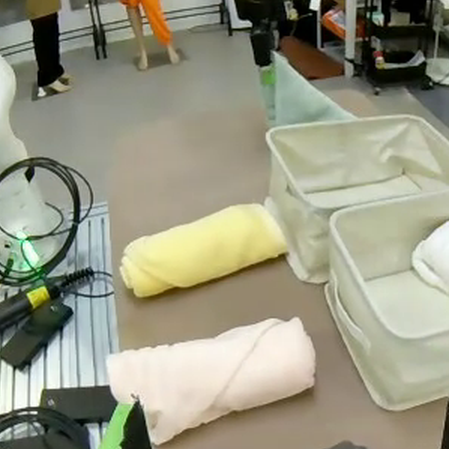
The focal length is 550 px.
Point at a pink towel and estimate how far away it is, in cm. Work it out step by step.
Position in the image: (186, 383)
Endpoints: (206, 340), (222, 414)
Apparent size = √((222 − 206)² + (414 − 340)²) = 76 px
Actual size ≈ 8.5 cm
Depth = focal length × actual size ÷ apparent size = 550 × 8.5 ÷ 76 = 61.5 cm
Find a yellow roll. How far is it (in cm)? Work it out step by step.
Position in the image: (192, 254)
Endpoints: (122, 276), (277, 224)
Apparent size = √((277 − 122)² + (276 − 224)²) = 163 px
Actual size ≈ 22.8 cm
Depth = focal length × actual size ÷ apparent size = 550 × 22.8 ÷ 163 = 76.9 cm
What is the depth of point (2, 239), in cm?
94.1
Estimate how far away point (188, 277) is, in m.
0.736
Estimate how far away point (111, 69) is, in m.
3.606
